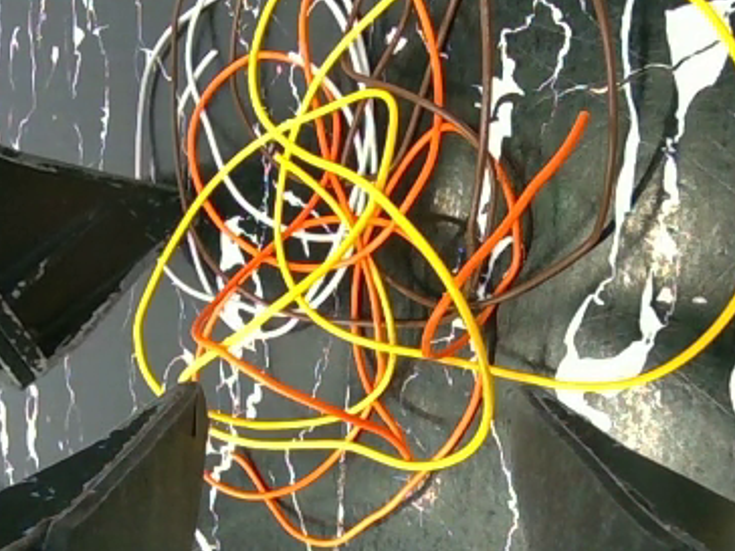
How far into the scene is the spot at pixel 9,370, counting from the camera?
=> The spot at pixel 9,370 sits about 207 millimeters away.
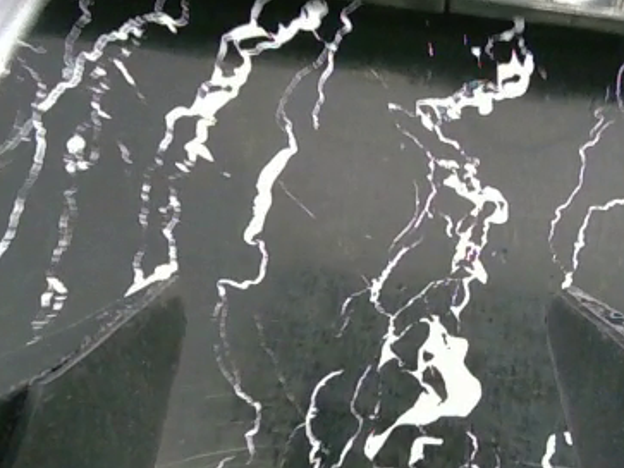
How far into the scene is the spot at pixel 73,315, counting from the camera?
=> The spot at pixel 73,315 sits about 281 millimeters away.
